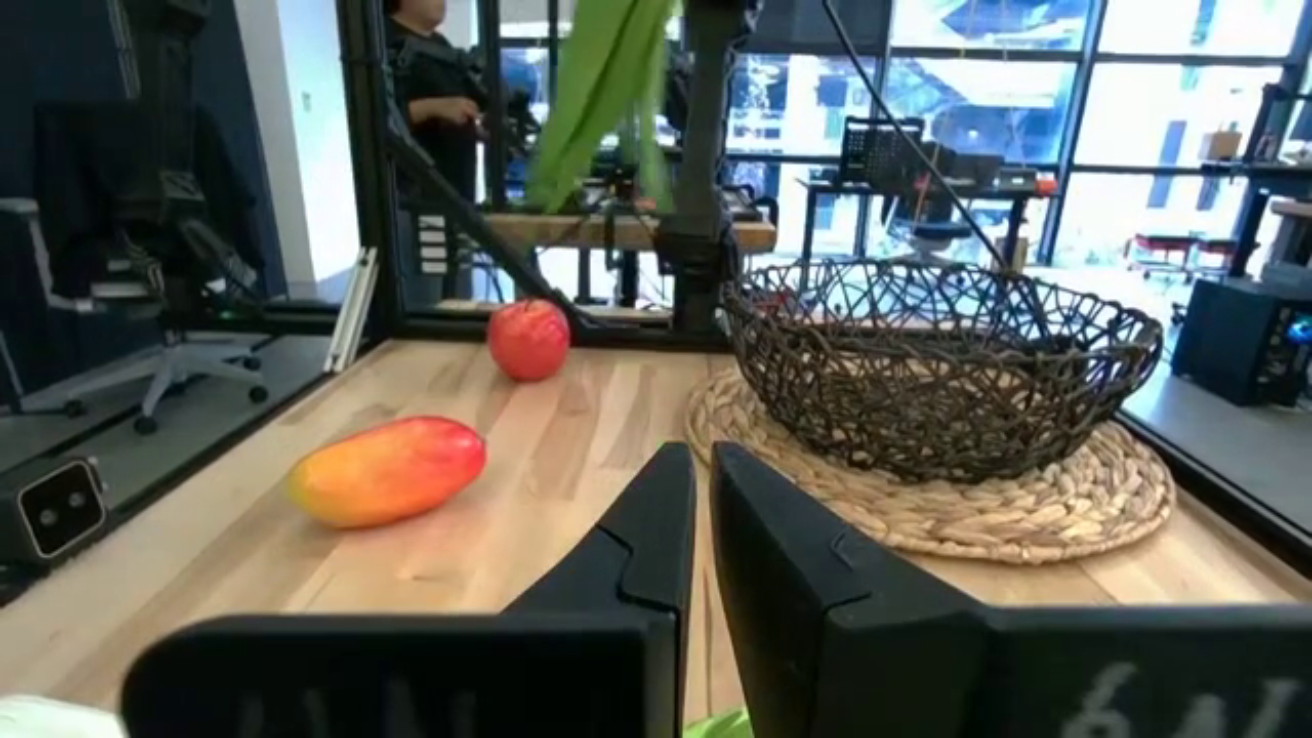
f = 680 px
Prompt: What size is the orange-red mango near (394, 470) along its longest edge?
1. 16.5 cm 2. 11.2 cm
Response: 2.

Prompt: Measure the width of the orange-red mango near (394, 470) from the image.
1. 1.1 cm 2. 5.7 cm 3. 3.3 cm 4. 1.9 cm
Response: 2.

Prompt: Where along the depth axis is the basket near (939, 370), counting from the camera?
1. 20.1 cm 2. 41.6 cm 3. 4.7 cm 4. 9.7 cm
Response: 2.

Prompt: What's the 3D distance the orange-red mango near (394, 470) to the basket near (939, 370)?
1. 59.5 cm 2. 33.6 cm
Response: 2.

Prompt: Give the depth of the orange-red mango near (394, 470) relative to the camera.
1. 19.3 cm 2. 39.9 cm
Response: 2.

